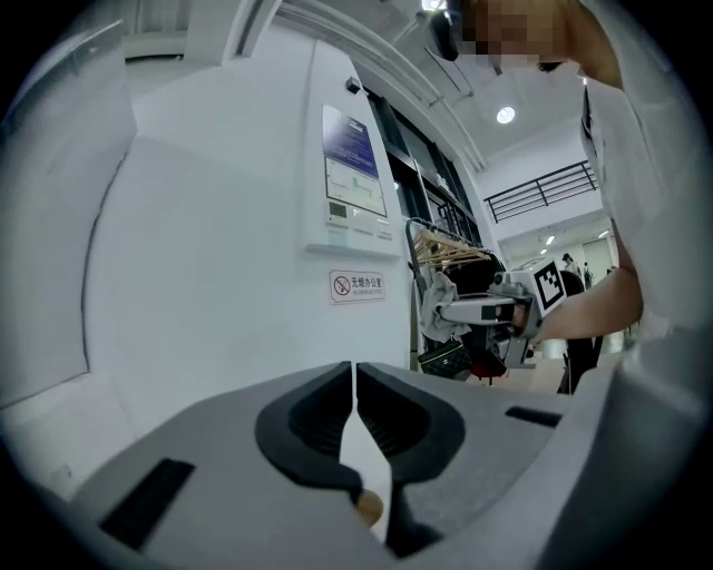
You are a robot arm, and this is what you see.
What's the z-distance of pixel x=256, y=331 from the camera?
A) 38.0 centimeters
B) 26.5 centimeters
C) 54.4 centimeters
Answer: A
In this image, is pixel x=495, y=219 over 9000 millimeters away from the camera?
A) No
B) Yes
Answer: A
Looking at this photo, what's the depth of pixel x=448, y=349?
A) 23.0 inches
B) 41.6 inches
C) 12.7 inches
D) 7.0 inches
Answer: A
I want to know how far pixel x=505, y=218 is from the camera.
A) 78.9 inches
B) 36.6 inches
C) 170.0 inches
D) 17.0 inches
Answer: C
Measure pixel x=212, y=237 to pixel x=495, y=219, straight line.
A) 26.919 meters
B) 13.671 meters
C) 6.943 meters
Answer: C
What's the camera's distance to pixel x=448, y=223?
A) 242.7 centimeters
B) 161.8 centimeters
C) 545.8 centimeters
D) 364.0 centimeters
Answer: A
